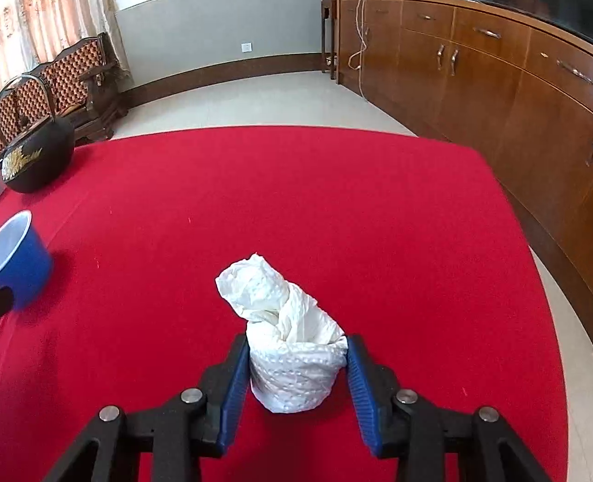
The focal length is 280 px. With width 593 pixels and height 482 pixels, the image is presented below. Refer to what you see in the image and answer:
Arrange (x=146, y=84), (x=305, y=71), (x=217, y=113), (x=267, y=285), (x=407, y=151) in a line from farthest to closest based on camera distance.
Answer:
(x=305, y=71)
(x=146, y=84)
(x=217, y=113)
(x=407, y=151)
(x=267, y=285)

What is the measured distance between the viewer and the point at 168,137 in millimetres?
337

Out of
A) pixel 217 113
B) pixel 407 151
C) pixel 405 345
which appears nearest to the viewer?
pixel 405 345

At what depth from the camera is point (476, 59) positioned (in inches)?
29.63

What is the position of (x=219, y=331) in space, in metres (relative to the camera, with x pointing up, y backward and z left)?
(-0.048, -0.143, 0.042)

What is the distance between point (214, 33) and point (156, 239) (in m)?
2.494

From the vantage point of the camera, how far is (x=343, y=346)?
0.104 meters

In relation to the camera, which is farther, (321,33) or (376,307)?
(321,33)

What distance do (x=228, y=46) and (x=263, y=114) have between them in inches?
42.54

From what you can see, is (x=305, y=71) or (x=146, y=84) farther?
(x=305, y=71)

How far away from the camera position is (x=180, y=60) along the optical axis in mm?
1936

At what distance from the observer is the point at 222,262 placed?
17.7 cm

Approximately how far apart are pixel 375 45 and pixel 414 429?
1820 mm

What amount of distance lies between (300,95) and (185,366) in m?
1.991

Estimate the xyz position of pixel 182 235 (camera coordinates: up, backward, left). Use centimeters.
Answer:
(0.5, -19.8, 8.4)

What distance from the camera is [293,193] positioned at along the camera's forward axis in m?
0.225

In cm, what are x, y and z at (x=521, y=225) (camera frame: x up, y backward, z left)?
(8.2, -79.8, -82.5)

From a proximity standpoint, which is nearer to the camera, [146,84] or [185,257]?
[185,257]

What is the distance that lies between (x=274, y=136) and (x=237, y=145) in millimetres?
42

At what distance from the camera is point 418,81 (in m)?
1.131

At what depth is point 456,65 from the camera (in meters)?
0.867

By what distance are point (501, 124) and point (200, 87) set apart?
7.587ft

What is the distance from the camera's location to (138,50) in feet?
5.654
